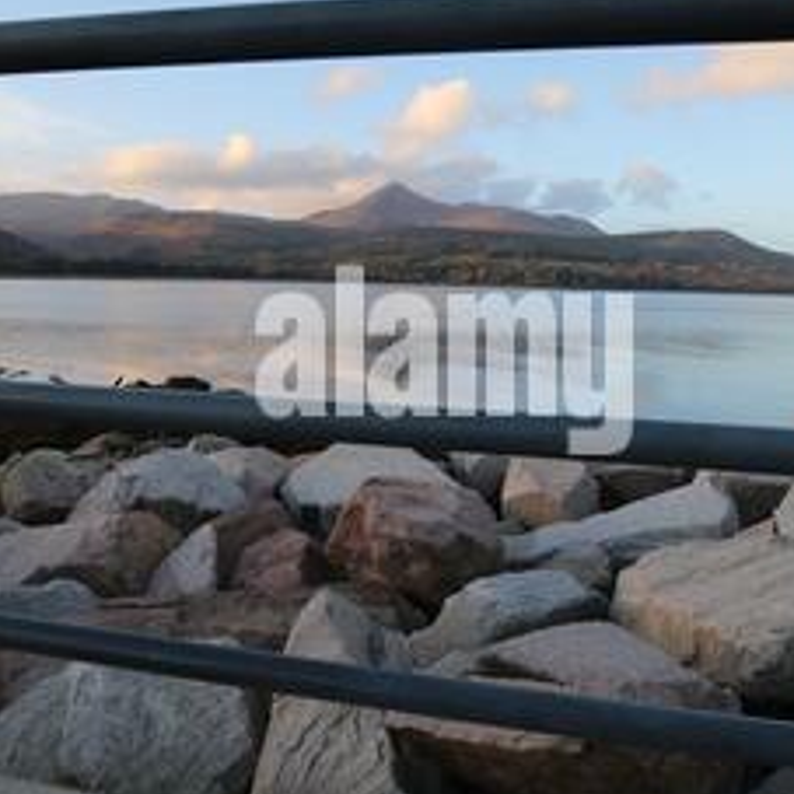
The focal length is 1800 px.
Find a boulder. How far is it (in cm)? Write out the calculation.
Pixel: (589, 767)
Edges: (390, 715), (736, 792)
Size in the image = sqrt((736 - 390)^2 + (792 - 715)^2) = 354 px
Real size ≈ 91.1 cm
Distance from the camera = focal length * real size / size in the image = 1800 * 91.1 / 354 = 463.2 cm
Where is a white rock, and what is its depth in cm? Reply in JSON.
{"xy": [131, 739], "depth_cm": 468.7}
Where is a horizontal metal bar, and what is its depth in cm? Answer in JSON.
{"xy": [536, 435], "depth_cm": 263.7}
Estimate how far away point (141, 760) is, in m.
4.66
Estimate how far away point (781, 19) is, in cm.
247.5
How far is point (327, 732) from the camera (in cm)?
462.6
